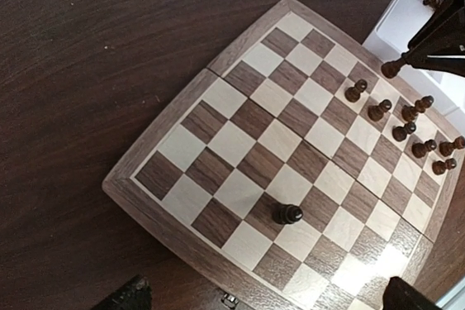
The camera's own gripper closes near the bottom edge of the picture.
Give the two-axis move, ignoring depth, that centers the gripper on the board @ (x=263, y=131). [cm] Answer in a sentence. 0.4 cm left and 0.4 cm up should do it.
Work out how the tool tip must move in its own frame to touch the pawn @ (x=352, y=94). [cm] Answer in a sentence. Using the gripper's own axes, the move from the fingertips to the pawn @ (x=352, y=94) is 8.2 cm right, 3.2 cm up and 19.8 cm forward.
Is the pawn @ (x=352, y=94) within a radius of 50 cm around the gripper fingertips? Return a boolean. True
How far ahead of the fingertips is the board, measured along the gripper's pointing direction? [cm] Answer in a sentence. It's 16.4 cm.
